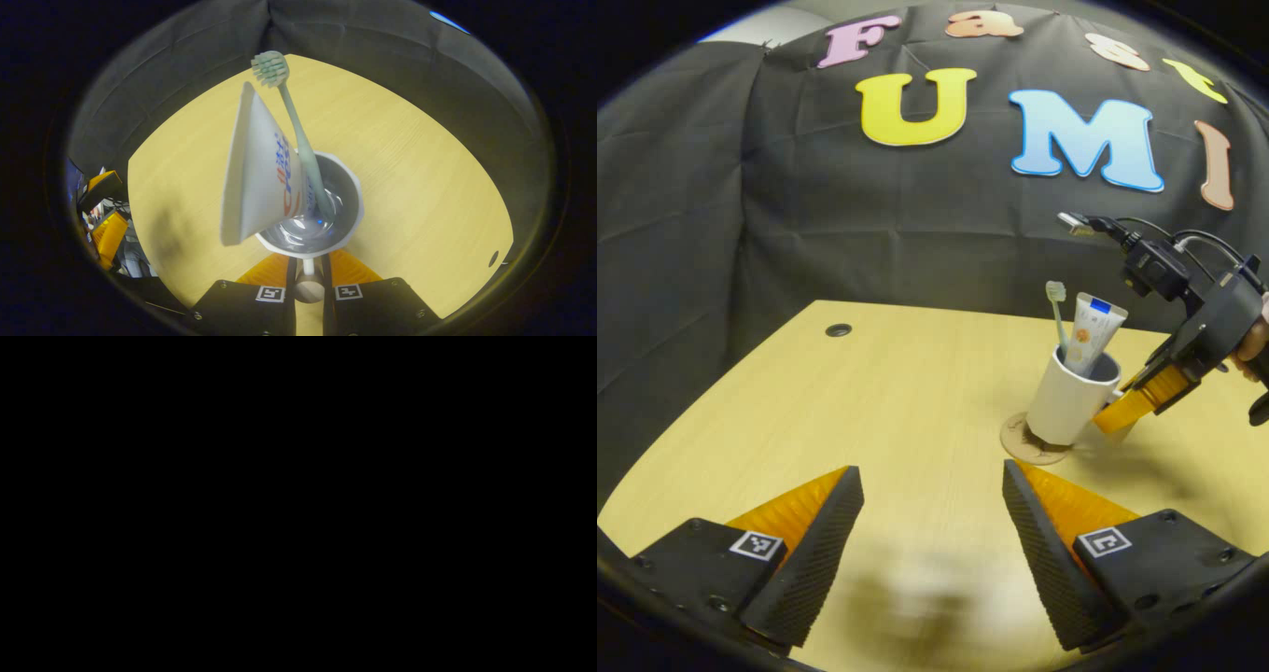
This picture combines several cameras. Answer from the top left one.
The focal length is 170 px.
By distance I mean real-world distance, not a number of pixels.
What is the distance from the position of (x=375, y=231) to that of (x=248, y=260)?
0.19 metres

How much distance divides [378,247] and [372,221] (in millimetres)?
43

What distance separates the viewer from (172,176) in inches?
10.96

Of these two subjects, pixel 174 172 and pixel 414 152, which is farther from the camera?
pixel 174 172

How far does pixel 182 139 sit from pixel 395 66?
22.62 inches

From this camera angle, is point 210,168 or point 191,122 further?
point 191,122

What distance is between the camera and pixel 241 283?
71mm

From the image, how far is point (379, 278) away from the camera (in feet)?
0.22

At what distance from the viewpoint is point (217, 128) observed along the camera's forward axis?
0.32 metres

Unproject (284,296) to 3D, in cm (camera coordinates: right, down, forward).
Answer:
(-0.9, 7.3, 5.7)

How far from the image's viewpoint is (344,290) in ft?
0.19

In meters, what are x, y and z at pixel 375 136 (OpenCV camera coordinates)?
(0.138, -0.065, 0.263)

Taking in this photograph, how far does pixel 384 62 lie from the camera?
0.952 feet

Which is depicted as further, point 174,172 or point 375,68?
point 375,68

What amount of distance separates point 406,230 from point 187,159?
0.44 meters

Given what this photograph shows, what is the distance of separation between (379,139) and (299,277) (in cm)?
26.9

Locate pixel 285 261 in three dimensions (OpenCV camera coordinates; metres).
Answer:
(-0.011, 0.080, 0.104)

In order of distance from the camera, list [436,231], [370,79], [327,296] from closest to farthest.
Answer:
[327,296] < [436,231] < [370,79]

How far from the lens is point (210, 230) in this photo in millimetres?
220

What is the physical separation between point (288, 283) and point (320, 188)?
7.9 cm

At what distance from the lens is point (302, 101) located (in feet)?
1.07

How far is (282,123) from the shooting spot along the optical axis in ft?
0.98

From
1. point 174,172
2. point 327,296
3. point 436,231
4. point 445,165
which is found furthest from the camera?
point 174,172
